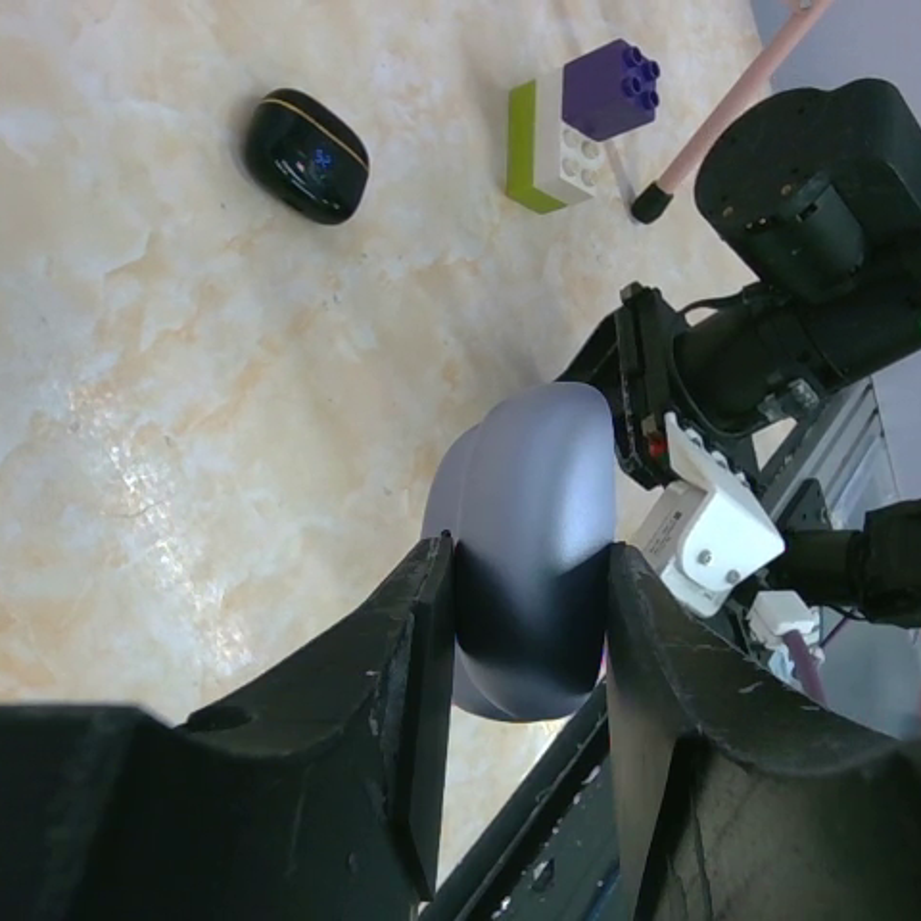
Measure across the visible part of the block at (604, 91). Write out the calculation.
Physical span ≈ 4.9 cm
Edges: (563, 91), (655, 91)
Span in the image = 655 − 563 = 92 px
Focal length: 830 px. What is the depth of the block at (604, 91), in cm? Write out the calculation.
Depth = focal length × physical span ÷ span in the image = 830 × 4.9 ÷ 92 = 44.2 cm
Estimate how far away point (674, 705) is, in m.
0.080
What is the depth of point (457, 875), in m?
0.402
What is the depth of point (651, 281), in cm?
57.3
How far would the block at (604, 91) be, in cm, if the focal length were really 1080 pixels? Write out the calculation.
Depth = focal length × physical span ÷ span in the image = 1080 × 4.9 ÷ 92 = 57.5 cm
